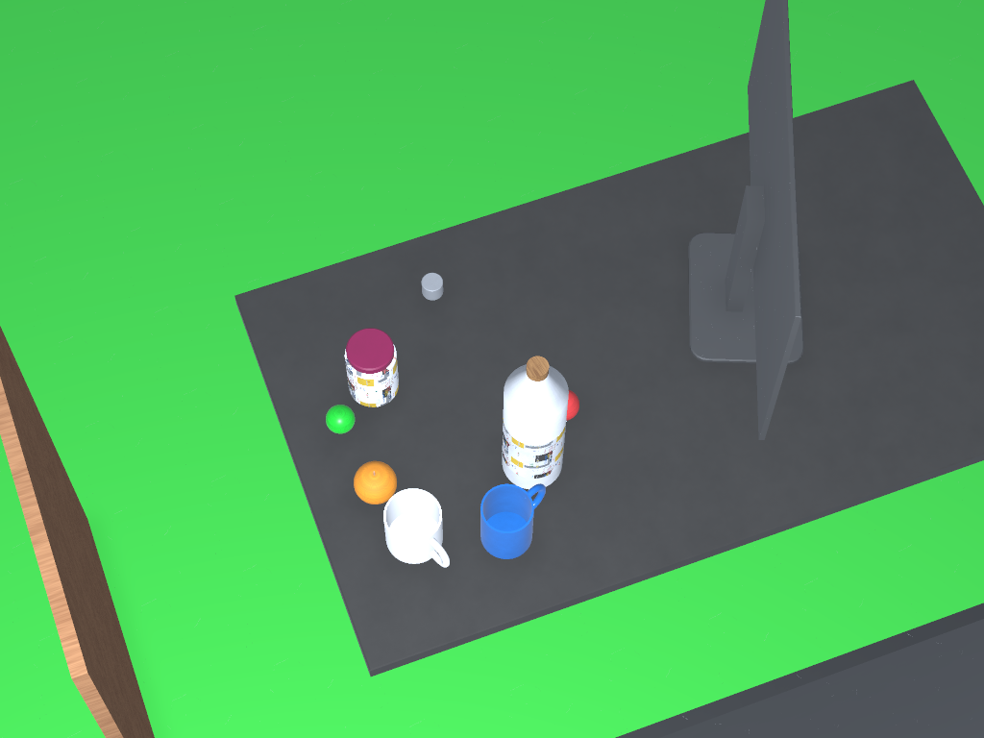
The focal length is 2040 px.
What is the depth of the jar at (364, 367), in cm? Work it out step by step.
Real size ≈ 7.4 cm
Edge pixels: (346, 369), (397, 365)
Size in the image = √((397 - 346)² + (369 - 365)²) = 51 px
Distance from the camera = focal length · real size / size in the image = 2040 · 7.4 / 51 = 296.0 cm
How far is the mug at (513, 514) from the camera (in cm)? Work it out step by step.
Real size ≈ 10.6 cm
Edge pixels: (513, 484), (513, 557)
Size in the image = 557 - 484 = 73 px
Distance from the camera = focal length · real size / size in the image = 2040 · 10.6 / 73 = 296.2 cm
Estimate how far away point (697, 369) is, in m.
3.032
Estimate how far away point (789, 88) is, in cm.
265.8
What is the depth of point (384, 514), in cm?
283.8
